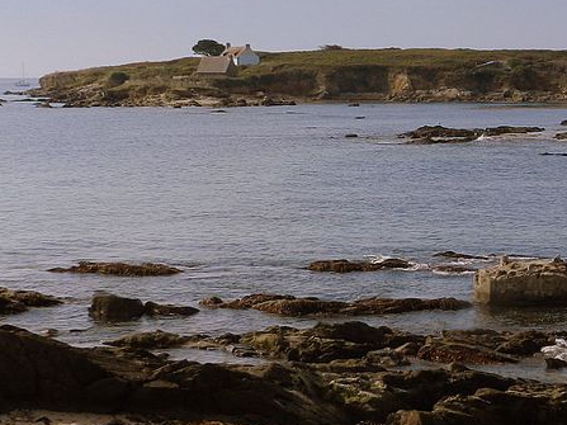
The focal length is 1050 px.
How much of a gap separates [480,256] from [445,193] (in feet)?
63.3

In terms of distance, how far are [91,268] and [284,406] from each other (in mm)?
17027

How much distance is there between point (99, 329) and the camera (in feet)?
81.7

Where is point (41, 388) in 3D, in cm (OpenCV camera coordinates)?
(-389, 284, 1709)

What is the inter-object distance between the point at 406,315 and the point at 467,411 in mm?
9087

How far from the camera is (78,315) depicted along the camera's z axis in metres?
26.5

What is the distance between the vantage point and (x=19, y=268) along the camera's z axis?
34.1 meters

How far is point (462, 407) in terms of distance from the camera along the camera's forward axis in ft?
55.2

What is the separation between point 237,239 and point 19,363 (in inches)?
858

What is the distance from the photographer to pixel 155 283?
30967mm

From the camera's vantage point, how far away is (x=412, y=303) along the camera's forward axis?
2642cm

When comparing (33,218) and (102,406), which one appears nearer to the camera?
(102,406)

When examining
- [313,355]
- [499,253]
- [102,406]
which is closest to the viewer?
[102,406]

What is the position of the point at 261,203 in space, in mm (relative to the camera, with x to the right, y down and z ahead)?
(-990, -406, 49334)

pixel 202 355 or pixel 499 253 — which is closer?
pixel 202 355

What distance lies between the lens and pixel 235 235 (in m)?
39.8

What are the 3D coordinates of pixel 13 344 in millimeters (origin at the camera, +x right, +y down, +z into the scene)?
(-4412, 2171, 17477)

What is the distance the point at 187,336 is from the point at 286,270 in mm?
8973

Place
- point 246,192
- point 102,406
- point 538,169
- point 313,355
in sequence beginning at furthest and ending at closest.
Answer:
1. point 538,169
2. point 246,192
3. point 313,355
4. point 102,406

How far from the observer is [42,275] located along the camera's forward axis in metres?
32.6

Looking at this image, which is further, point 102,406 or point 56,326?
point 56,326

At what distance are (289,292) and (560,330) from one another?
8127mm

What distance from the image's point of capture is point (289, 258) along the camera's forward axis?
114ft
